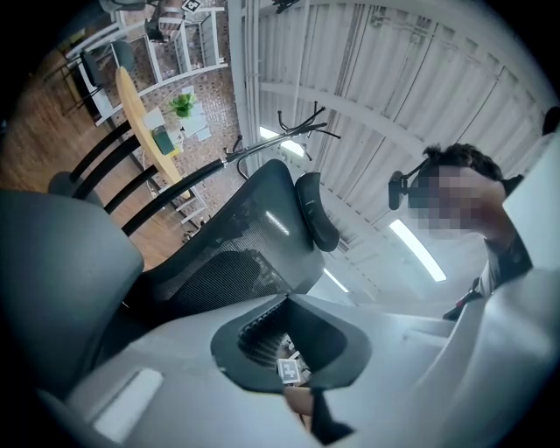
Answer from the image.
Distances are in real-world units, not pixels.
point x=380, y=259 to point x=346, y=170 dist - 206 cm
Distance (point x=222, y=128, point x=330, y=262) - 439 cm
estimated depth of point x=346, y=223 - 248 cm
d(point x=346, y=223, point x=287, y=199) - 241 cm
depth order point x=346, y=170 vs point x=318, y=206 - farther - point x=346, y=170
